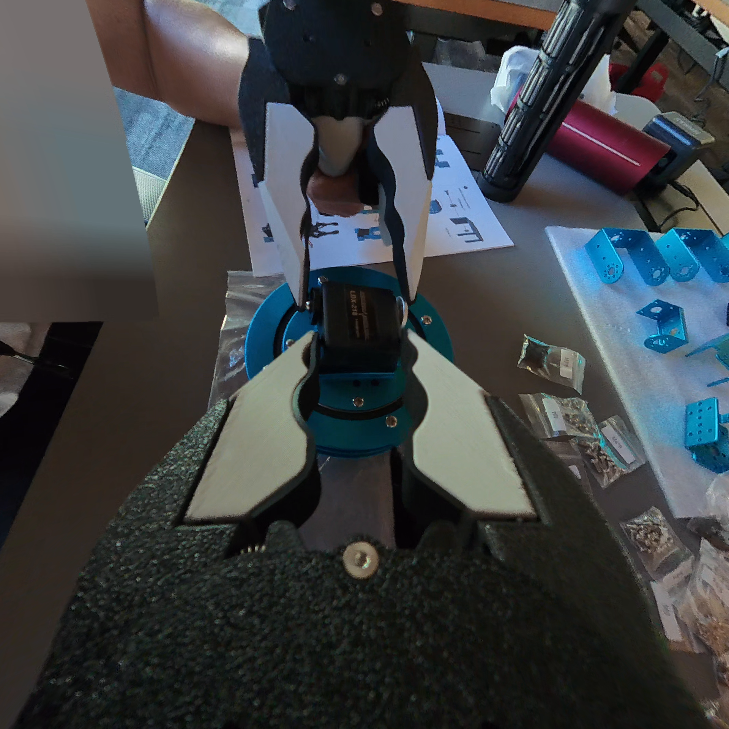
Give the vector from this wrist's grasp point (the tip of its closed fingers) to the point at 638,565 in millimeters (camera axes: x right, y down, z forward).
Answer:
(191, 154, 60)

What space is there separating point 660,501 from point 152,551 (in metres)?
0.330

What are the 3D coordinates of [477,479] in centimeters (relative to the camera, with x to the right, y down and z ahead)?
(2.6, 2.6, 6.9)

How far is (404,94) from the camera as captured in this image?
0.161 meters

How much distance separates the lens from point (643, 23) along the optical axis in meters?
2.744

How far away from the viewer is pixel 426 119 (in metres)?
0.162

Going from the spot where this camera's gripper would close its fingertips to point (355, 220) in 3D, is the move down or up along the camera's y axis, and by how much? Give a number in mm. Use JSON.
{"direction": "up", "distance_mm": 142}

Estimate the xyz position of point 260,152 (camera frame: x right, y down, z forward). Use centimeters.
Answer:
(-5.1, -10.4, 15.1)

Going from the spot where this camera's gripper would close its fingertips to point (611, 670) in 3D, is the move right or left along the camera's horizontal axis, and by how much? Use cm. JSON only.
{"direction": "right", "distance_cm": 3.3}

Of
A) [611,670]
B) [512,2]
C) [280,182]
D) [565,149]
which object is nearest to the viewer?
[611,670]

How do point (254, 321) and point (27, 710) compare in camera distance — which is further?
point (254, 321)

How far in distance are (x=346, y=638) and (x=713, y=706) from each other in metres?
0.303

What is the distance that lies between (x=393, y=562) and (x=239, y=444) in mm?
47

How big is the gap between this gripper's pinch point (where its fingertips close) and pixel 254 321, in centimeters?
6.9

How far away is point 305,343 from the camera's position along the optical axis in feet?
0.393

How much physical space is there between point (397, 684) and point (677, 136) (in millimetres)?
638

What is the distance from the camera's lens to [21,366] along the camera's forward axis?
1.044 ft

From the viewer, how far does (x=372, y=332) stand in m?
0.153

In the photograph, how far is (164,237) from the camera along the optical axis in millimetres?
292

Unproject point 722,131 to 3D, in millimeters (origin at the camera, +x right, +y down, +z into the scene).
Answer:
(2754, -1792, 2353)

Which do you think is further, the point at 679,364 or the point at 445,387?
the point at 679,364

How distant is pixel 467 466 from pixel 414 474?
0.013 meters

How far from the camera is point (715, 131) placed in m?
2.352

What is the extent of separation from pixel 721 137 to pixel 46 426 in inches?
158.92

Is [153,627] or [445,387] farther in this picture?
[445,387]

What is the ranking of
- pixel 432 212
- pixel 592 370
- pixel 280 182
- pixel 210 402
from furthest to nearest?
1. pixel 432 212
2. pixel 592 370
3. pixel 210 402
4. pixel 280 182

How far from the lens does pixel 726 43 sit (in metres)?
1.106
